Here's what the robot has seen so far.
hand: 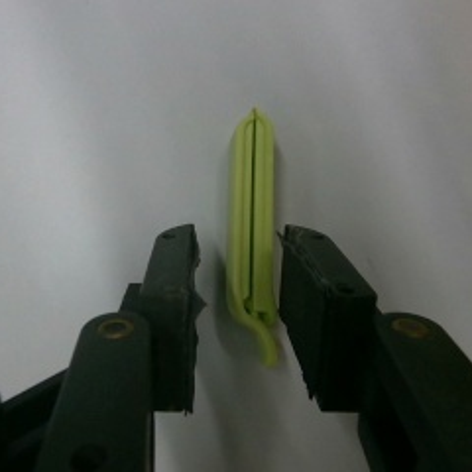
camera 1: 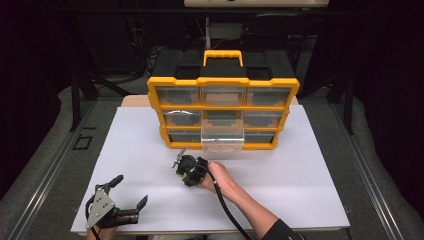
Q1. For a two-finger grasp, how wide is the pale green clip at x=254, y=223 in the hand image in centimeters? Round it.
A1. 1 centimeter

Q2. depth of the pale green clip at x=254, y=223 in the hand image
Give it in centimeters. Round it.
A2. 11 centimeters

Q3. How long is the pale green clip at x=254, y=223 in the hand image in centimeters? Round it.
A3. 6 centimeters

